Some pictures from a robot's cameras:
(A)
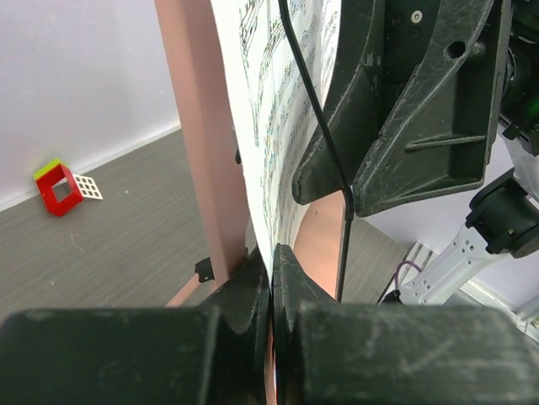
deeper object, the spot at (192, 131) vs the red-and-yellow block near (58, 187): the red-and-yellow block near (58, 187)
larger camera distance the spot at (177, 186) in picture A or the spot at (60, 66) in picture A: the spot at (177, 186) in picture A
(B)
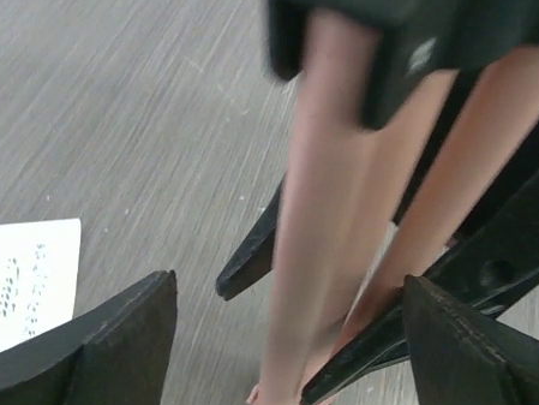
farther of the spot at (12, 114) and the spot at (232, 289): the spot at (12, 114)
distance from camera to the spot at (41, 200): 42 cm
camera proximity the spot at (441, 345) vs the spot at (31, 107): the spot at (441, 345)
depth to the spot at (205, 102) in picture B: 49 cm
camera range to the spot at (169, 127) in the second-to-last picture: 105 cm
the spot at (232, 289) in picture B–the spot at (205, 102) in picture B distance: 32 cm
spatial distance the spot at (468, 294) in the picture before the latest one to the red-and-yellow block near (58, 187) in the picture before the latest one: 98 cm
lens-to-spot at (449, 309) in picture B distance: 11 cm
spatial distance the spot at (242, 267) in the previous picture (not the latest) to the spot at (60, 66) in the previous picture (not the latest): 76 cm
